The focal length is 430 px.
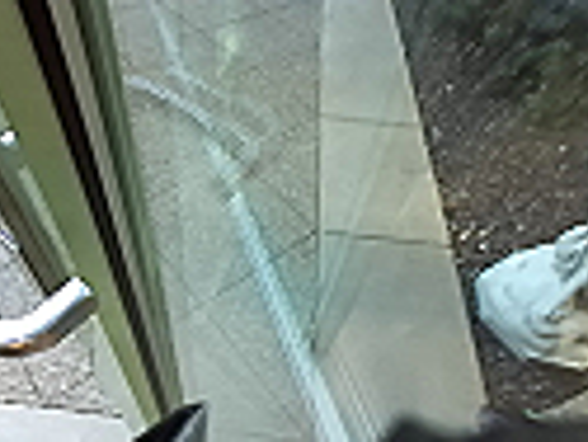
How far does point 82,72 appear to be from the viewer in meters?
0.213

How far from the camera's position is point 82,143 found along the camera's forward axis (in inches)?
9.25

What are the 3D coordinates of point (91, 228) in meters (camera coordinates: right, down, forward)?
(-0.137, 0.005, 0.286)

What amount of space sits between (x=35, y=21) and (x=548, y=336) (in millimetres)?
1140

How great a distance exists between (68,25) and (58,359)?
131.3 cm

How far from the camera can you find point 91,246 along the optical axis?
0.987ft

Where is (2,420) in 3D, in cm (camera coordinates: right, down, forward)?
(-82.0, 56.4, 117.7)

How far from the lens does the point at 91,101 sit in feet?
0.750

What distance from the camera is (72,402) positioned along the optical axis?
1213mm

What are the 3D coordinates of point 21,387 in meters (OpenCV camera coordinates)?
(-0.820, 0.504, 1.261)

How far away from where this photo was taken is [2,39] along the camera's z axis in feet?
0.590

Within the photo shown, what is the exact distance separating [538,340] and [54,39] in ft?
3.720

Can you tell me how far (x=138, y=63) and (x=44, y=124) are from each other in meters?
0.118

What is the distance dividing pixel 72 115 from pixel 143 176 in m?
0.140

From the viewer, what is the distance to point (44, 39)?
18.7 cm

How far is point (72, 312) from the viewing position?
0.322 metres

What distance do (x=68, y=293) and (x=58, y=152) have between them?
0.140m

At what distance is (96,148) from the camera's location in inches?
9.70
